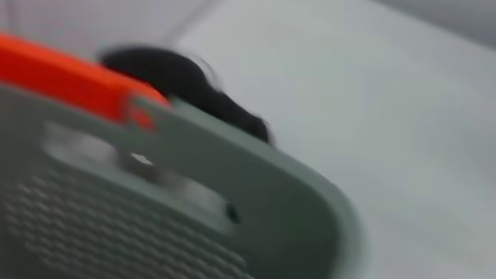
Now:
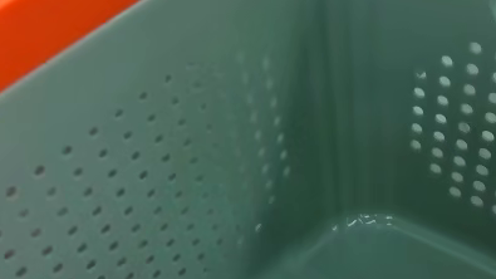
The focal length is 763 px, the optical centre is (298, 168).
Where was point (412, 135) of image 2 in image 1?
[10, 223]
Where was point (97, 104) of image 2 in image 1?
out of view
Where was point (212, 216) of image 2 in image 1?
out of view
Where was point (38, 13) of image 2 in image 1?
out of view
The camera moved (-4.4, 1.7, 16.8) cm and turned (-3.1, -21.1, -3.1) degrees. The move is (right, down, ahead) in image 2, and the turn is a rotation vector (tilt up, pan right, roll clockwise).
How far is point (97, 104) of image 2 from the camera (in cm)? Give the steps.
Same point in image 1: out of view, so can't triangulate
Estimated depth ≈ 23.5 cm
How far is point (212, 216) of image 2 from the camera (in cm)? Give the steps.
Same point in image 1: out of view, so can't triangulate
Estimated depth ≈ 31.1 cm
